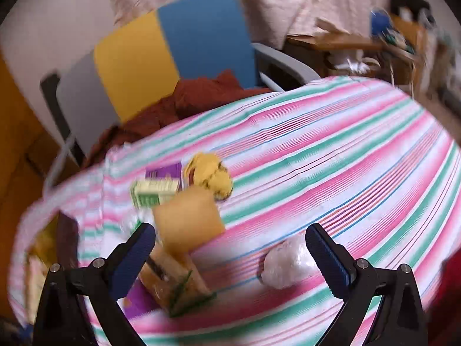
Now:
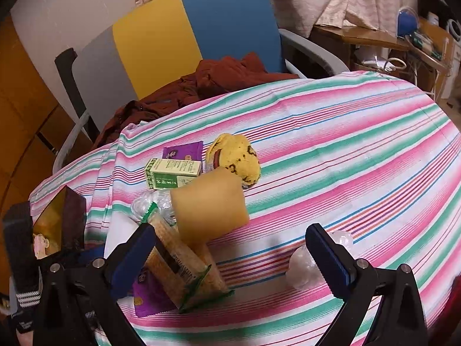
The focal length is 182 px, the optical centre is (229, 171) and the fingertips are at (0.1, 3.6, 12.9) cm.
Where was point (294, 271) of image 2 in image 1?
[269, 273]
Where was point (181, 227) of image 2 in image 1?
[164, 240]
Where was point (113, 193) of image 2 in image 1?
[102, 213]
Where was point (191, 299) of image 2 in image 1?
[178, 303]
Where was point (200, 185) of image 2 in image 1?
[176, 202]
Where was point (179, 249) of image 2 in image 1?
[164, 259]
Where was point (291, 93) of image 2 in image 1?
[262, 108]
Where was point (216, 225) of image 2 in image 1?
[195, 236]
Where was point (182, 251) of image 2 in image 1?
[167, 261]
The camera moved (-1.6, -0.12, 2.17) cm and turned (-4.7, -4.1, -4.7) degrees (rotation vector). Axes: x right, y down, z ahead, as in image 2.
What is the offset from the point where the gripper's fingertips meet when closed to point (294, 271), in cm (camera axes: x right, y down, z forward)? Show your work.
In image 1: (269, 273)
Lens distortion: too large to triangulate
Depth by eye ≈ 13.6 cm
Right of the camera ≈ 5.7 cm
Down from the camera ≈ 8.8 cm
Offset = (right, down, depth) - fingertips = (5.7, 8.8, 13.6) - (0.1, 3.6, 12.9) = (5.6, 5.2, 0.7) cm
If I closed now, would that point be between the fingertips? no
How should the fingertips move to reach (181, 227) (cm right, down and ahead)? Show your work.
In image 1: (164, 240)
Lens distortion: too large to triangulate
Depth by eye ≈ 15.9 cm
Right of the camera ≈ -4.5 cm
Down from the camera ≈ 5.2 cm
Offset = (right, down, depth) - fingertips = (-4.5, 5.2, 15.9) - (0.1, 3.6, 12.9) = (-4.6, 1.6, 3.0) cm
If I closed now, would that point be between the fingertips? no
